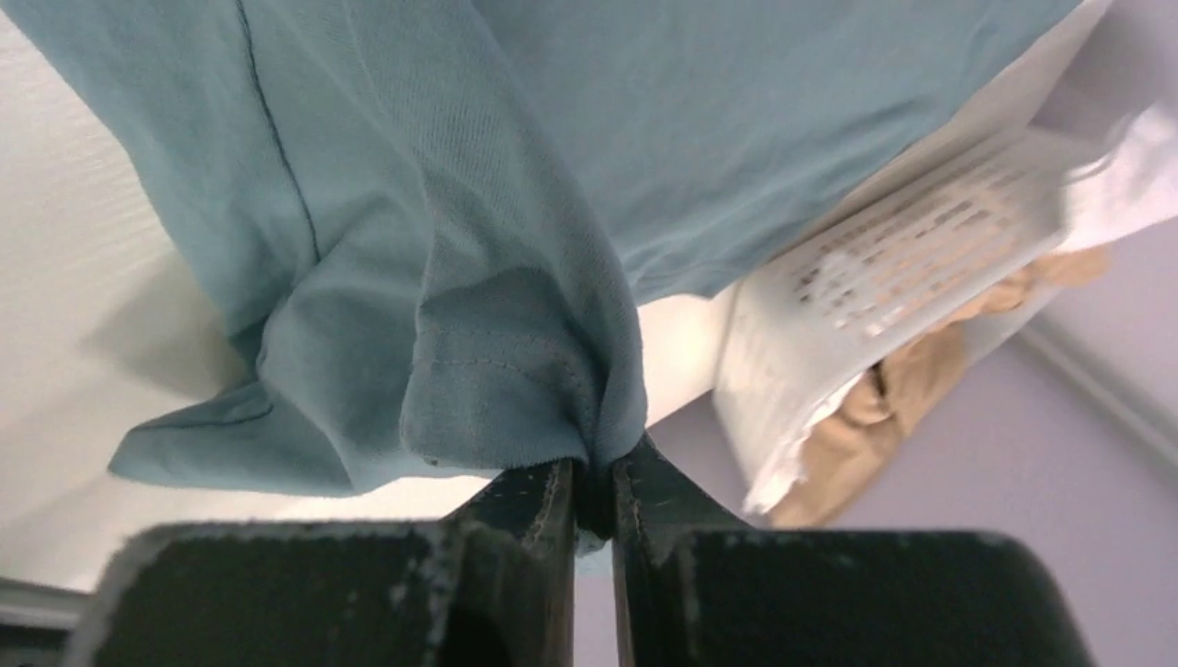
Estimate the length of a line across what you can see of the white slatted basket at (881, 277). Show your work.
True span ≈ 33.6 cm
Opposite edges: (724, 425), (1042, 132)
Apparent span = √((1042 − 724)² + (425 − 132)²) = 432 px
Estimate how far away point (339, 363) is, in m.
0.207
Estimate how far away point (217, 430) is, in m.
0.220
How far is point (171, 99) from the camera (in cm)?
15.1
